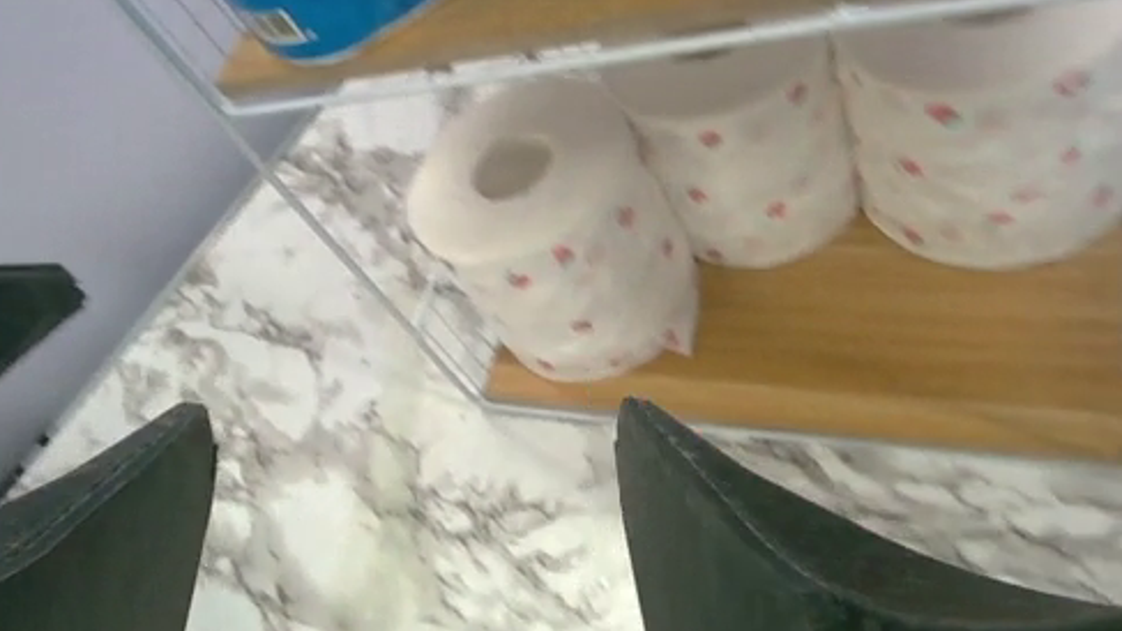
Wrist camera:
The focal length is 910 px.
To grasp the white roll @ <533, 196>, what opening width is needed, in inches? Around 3.9 in across.
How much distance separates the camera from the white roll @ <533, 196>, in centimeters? About 39.8 cm from the camera.
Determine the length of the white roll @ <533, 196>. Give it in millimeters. Approximately 150 mm.
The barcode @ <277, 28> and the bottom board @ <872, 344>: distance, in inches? Roughly 11.7 in in a straight line.
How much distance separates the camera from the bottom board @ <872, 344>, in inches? Approximately 16.2 in.
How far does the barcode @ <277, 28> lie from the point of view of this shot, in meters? The barcode @ <277, 28> sits about 0.282 m away.
